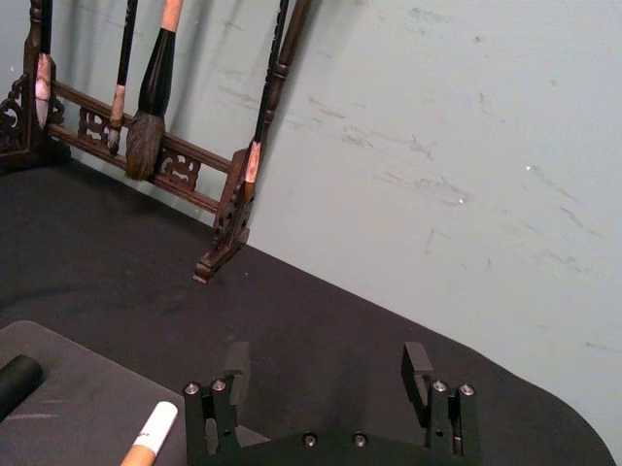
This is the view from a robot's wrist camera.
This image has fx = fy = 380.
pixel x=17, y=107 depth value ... 385 millimetres
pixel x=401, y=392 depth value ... 331 millimetres
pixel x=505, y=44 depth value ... 313 millimetres
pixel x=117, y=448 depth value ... 216 millimetres
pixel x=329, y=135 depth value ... 383 millimetres
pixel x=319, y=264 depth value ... 436 millimetres
